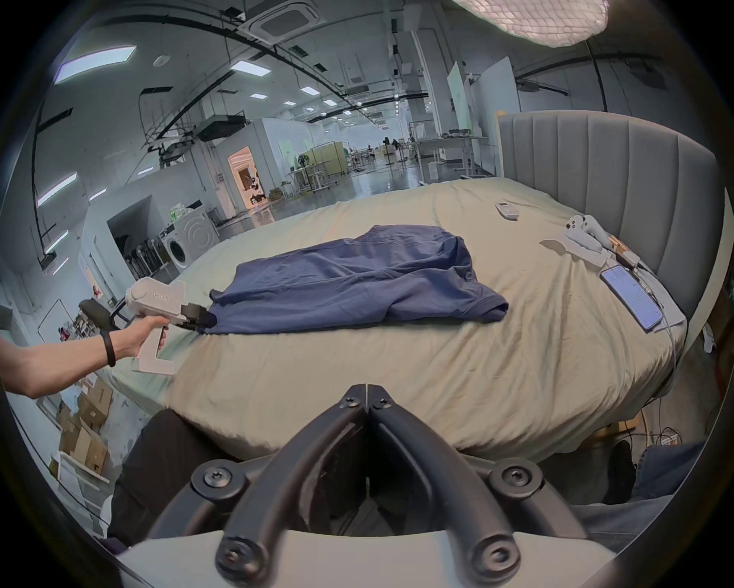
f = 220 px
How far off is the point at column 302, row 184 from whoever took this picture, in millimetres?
Roughly 5733 millimetres
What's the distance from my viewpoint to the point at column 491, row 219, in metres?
Roughly 0.53 metres
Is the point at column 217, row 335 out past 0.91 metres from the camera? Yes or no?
No
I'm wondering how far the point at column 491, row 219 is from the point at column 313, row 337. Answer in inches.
Roughly 22 inches
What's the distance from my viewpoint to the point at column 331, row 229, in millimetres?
Roughly 757 millimetres
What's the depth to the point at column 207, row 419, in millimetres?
Roughly 240 millimetres
